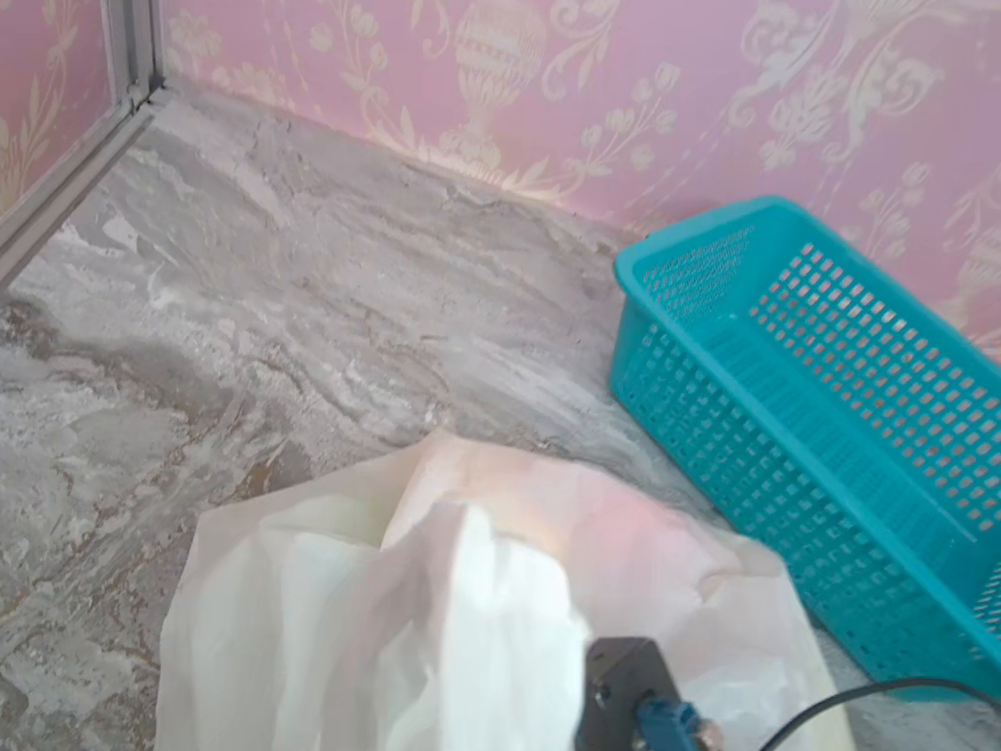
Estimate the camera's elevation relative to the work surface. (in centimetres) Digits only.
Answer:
34.6
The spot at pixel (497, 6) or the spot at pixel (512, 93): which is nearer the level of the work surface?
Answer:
spot at pixel (512, 93)
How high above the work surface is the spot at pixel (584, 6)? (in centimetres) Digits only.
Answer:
16.3
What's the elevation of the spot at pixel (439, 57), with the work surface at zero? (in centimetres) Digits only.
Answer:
8.3
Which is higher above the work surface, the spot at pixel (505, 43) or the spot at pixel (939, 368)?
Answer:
spot at pixel (505, 43)
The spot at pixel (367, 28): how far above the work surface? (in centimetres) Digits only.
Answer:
8.4
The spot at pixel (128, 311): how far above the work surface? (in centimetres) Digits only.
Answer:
0.0
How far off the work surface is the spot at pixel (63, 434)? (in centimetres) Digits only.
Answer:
0.0
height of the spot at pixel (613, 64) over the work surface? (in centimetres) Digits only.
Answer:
12.9
